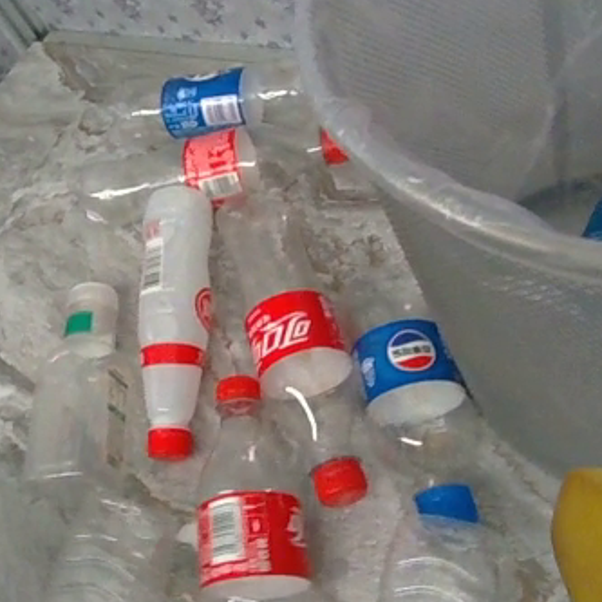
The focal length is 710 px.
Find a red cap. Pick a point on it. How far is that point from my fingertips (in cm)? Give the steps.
Where the fingertips would meet: at (209, 508), depth ≈ 9.3 cm
Red cap: at (340, 479), depth ≈ 40.1 cm
Ahead = object depth − fingertip depth = 40.1 − 9.3 = 30.8 cm
Right of the fingertips ≈ 7.8 cm
Down from the fingertips ≈ 10.1 cm
Distance = √(ahead² + right² + down²) = √(30.8² + 7.8² + 10.1²) = 33.3 cm
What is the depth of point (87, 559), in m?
0.477
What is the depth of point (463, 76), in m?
0.370
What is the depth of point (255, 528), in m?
0.386
